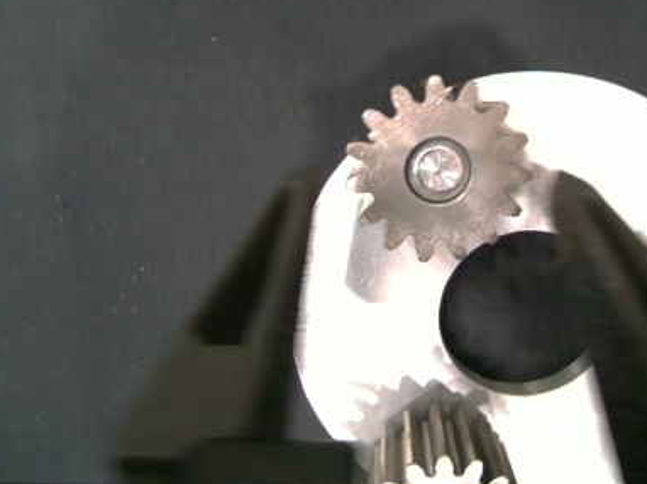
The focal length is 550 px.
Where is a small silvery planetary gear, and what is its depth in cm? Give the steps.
Location: (439, 175)
Endpoints: (430, 77), (447, 247)
Size in pixels = sqrt((447 - 430)^2 + (247 - 77)^2) = 171 px
Actual size ≈ 3.8 cm
Distance from the camera = focal length * actual size / size in pixels = 550 * 3.8 / 171 = 12.2 cm
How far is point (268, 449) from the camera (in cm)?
6.4
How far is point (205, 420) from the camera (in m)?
0.069
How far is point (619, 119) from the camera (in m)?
0.150
